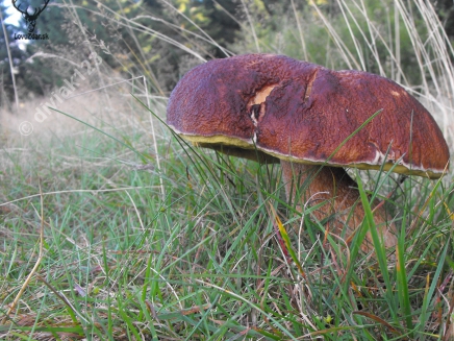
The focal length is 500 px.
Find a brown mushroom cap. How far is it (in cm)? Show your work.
Position in the image: (306, 115)
Edges: (171, 94), (444, 140)
Size in pixels = √((444 - 171)² + (140 - 94)²) = 277 px
Real size ≈ 15.6 cm
Depth = focal length × real size / size in pixels = 500 × 15.6 / 277 = 28.2 cm
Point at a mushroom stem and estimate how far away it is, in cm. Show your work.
Position in the image: (336, 200)
Edges: (280, 164), (396, 241)
Size in pixels = √((396 - 280)² + (241 - 164)²) = 139 px
Real size ≈ 9.4 cm
Depth = focal length × real size / size in pixels = 500 × 9.4 / 139 = 33.8 cm
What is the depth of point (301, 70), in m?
0.293
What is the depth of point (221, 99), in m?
0.279
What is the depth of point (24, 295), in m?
0.280
